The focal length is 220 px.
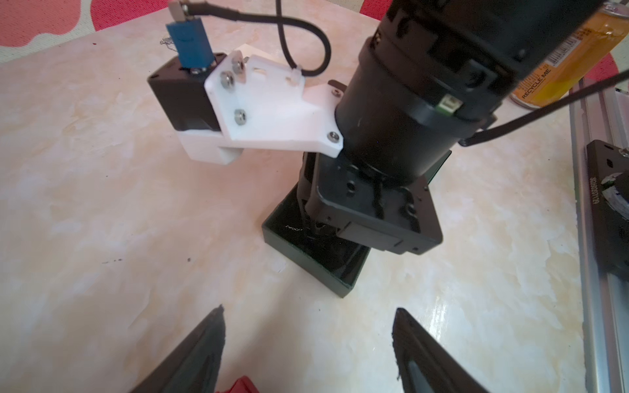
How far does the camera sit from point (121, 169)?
8.93 inches

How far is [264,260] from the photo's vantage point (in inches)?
7.48

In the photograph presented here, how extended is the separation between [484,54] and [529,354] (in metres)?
0.22

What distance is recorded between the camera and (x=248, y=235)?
200 millimetres

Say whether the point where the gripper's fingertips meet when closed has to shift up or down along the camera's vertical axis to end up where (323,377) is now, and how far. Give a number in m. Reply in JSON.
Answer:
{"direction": "down", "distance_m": 0.069}

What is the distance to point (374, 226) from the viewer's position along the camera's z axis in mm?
97

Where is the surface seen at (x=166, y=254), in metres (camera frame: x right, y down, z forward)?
(-0.121, 0.050, 0.186)

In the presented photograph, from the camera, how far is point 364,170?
10.8 centimetres

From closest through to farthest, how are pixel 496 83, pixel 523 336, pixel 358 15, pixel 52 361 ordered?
pixel 496 83
pixel 52 361
pixel 523 336
pixel 358 15

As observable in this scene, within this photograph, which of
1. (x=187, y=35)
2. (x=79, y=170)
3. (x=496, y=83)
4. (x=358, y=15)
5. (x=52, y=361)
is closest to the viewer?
(x=496, y=83)

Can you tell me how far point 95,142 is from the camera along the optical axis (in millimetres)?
243

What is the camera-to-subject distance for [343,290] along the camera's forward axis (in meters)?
0.16

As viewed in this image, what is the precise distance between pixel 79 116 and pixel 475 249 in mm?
457

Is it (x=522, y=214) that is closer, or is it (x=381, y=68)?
(x=381, y=68)

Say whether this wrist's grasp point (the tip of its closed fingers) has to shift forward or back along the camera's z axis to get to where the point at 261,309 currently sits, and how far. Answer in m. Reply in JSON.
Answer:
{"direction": "forward", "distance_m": 0.075}

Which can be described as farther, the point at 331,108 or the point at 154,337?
the point at 154,337

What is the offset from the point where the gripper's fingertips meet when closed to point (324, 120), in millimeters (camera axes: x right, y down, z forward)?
(7, -84, 15)

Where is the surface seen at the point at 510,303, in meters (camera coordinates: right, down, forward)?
(0.169, 0.089, 0.186)

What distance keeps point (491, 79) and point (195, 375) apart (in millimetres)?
132

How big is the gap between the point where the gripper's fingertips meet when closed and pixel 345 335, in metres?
0.09

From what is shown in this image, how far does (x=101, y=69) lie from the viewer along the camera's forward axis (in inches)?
12.32

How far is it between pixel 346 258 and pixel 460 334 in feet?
0.36

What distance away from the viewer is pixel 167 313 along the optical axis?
0.538 feet

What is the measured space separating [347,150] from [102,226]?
22.5cm

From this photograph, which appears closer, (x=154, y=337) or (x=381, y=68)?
(x=381, y=68)

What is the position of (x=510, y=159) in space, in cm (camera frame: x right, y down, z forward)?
(25.5, -3.9, 28.0)

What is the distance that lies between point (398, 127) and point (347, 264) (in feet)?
0.33
